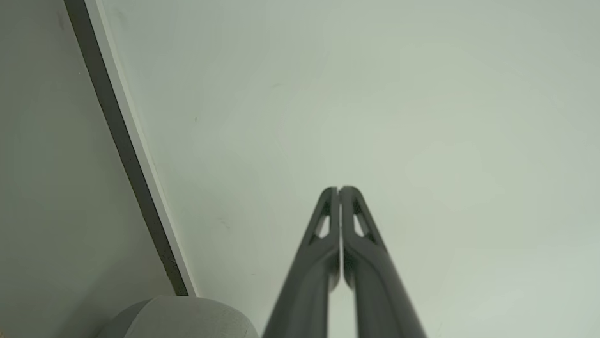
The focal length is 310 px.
<question>Estimate depth: the surface at column 310, row 98. Measure in m. Roughly is fine.</question>
<answer>0.63</answer>
<question>depth of the surface at column 47, row 101
Measure in m. Roughly is fine.</question>
<answer>0.58</answer>
<question>Say how far the surface at column 448, row 68 is from the surface at column 310, row 98. Measure in m. Roughly is fine.</question>
<answer>0.27</answer>
